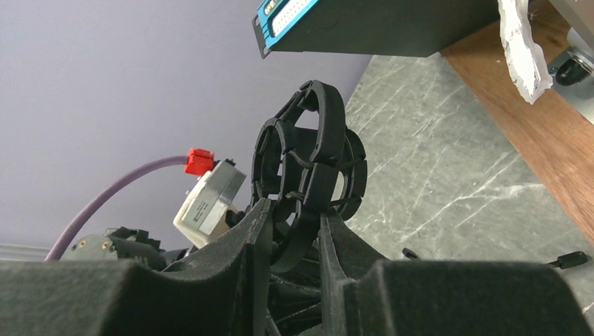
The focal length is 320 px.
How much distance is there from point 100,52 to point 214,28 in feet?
0.618

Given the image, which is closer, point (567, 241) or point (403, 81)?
point (567, 241)

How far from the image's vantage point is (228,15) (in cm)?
56.6

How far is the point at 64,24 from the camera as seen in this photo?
50.5 cm

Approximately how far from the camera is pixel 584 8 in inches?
6.68

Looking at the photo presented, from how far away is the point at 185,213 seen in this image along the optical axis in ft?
0.756

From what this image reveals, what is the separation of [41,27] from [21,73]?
0.273 feet

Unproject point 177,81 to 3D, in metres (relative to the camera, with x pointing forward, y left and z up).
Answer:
(0.593, 0.217, 0.159)

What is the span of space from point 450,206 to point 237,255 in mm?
388

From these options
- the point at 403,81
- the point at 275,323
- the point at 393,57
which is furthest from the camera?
the point at 393,57

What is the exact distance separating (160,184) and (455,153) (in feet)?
1.841

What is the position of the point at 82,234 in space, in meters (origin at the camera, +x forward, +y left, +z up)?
(0.679, 0.445, -0.138)

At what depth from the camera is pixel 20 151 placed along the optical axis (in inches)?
22.59

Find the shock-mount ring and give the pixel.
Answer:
(307, 167)

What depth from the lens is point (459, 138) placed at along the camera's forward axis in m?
0.418

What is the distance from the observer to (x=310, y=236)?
0.469 feet

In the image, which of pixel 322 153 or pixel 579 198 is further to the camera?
pixel 579 198

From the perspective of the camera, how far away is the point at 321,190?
139 millimetres
